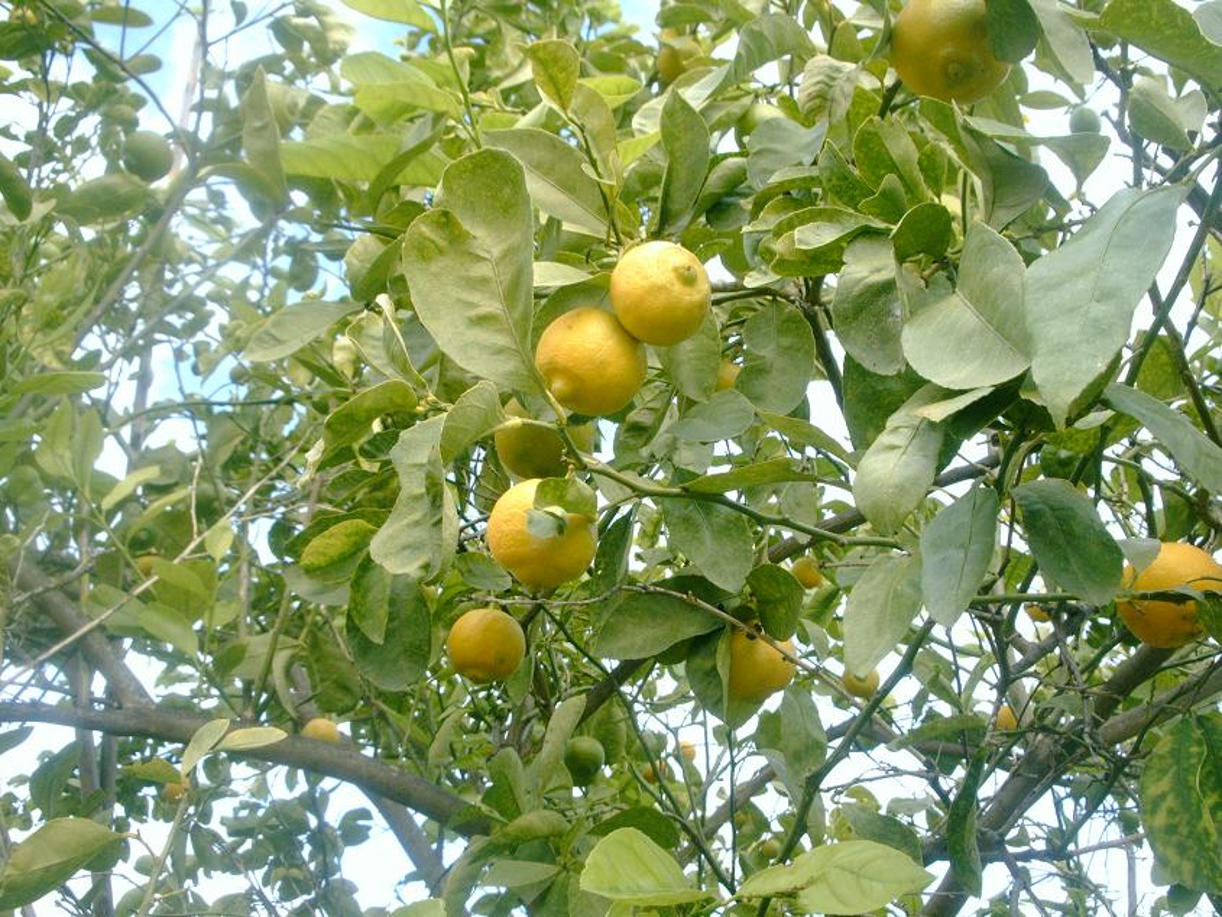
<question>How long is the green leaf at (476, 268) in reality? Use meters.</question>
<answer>0.119 m</answer>
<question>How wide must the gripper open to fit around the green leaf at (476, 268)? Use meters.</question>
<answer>0.065 m</answer>
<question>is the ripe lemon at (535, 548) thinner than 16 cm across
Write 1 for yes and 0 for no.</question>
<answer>1</answer>
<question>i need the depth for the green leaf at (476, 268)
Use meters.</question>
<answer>0.953 m</answer>
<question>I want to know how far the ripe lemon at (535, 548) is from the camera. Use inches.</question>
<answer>40.8 in</answer>
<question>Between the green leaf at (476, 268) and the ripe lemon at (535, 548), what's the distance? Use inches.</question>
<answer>7.0 in</answer>
